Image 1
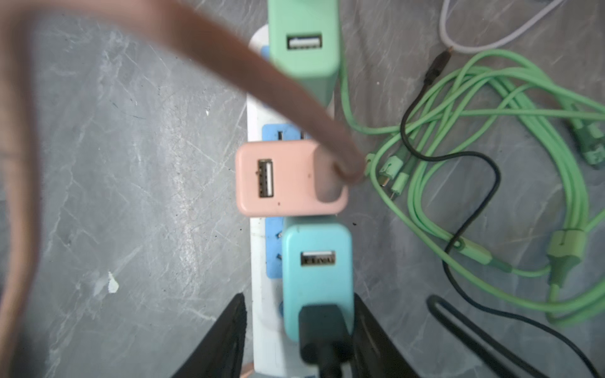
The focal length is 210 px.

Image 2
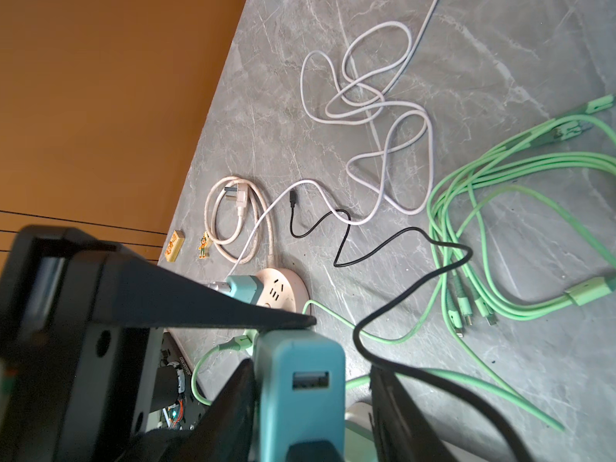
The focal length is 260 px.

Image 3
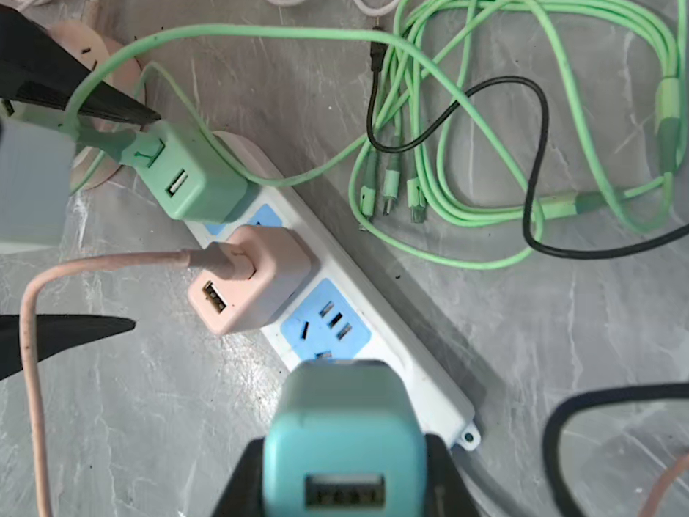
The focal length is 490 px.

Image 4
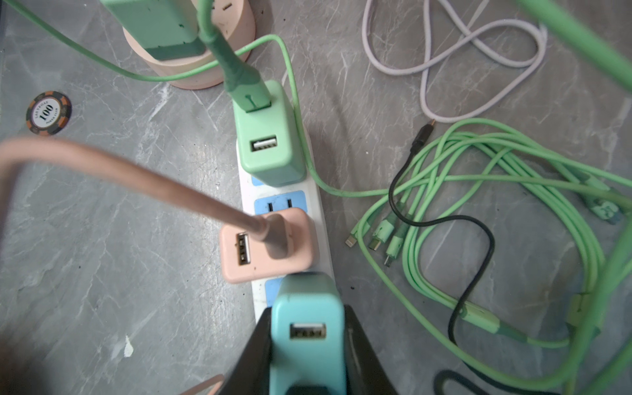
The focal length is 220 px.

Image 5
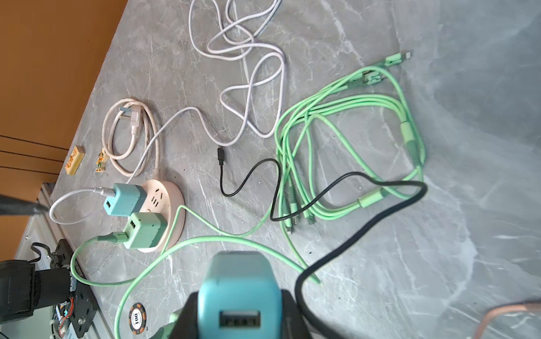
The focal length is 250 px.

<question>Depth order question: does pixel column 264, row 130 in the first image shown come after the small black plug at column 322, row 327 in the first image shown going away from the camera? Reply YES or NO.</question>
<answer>YES.</answer>
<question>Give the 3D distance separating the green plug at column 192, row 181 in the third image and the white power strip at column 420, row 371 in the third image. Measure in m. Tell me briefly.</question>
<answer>~0.125 metres</answer>
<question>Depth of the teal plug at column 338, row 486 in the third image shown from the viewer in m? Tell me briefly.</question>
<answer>Approximately 0.084 metres.</answer>
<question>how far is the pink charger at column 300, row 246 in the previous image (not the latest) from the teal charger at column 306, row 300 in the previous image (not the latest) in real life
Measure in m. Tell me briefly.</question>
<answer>roughly 0.022 metres</answer>
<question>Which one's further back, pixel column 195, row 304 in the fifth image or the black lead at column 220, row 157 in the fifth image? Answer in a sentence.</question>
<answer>The black lead at column 220, row 157 in the fifth image is deeper.</answer>
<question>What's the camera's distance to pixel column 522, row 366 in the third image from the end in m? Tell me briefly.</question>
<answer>Close to 0.236 metres.</answer>
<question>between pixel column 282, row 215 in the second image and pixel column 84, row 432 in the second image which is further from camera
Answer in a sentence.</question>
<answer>That would be pixel column 282, row 215 in the second image.</answer>
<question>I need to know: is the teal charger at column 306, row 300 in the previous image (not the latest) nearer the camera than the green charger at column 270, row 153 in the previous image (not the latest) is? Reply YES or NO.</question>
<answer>YES.</answer>
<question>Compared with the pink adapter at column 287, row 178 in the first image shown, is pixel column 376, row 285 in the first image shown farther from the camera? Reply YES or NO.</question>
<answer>YES.</answer>
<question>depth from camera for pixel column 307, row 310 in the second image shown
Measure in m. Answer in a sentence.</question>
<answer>Pixel column 307, row 310 in the second image shown sits about 0.326 metres away.</answer>
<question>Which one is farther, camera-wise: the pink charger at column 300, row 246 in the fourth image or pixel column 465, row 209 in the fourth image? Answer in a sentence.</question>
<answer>The more distant is pixel column 465, row 209 in the fourth image.</answer>
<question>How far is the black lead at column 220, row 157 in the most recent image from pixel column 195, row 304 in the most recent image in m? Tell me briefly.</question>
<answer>About 0.268 metres apart.</answer>
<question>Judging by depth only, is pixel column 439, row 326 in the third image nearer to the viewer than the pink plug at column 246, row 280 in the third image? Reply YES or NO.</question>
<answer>NO.</answer>
